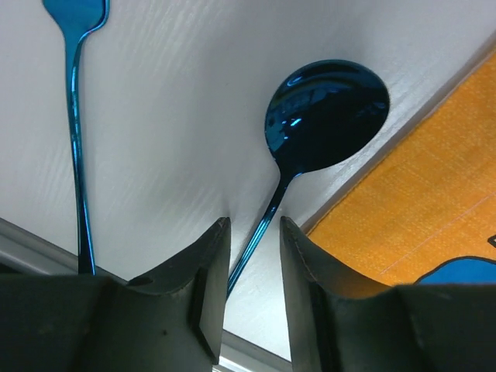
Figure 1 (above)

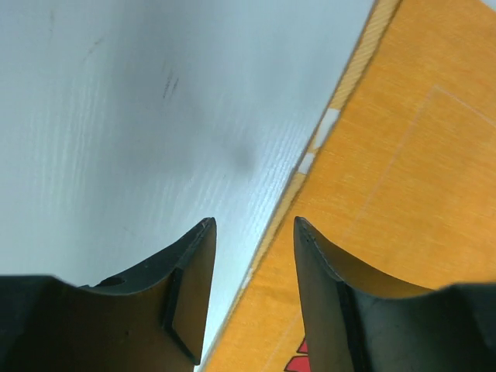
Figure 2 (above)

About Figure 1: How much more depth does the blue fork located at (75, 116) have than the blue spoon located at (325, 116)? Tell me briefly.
Close to 0.023 meters.
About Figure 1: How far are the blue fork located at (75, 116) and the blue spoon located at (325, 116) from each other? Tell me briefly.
~0.103 meters
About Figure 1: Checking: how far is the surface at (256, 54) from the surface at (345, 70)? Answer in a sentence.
That's roughly 0.032 meters.
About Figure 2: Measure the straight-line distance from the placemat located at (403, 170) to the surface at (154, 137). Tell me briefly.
Straight line: 0.152 meters.
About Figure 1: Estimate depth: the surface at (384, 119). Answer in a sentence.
I'd say 0.102 meters.
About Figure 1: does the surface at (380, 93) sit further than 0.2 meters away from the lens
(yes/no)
No
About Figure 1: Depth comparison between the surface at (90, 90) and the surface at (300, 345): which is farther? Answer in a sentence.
The surface at (90, 90) is the farther one.
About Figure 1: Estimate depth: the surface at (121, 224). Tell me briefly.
Close to 0.160 meters.
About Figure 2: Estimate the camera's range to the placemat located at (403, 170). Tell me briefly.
0.192 meters.
